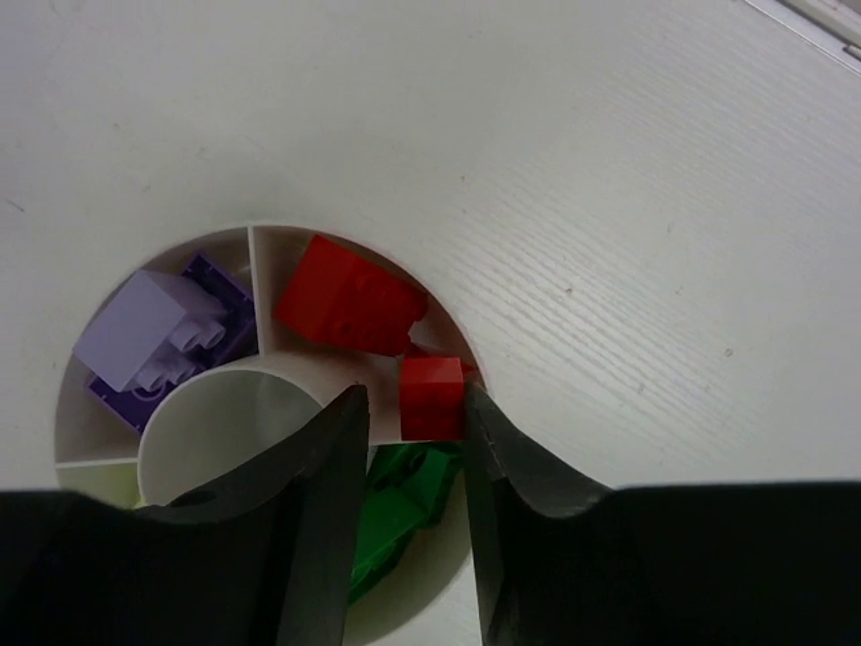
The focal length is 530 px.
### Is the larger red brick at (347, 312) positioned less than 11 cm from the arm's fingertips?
yes

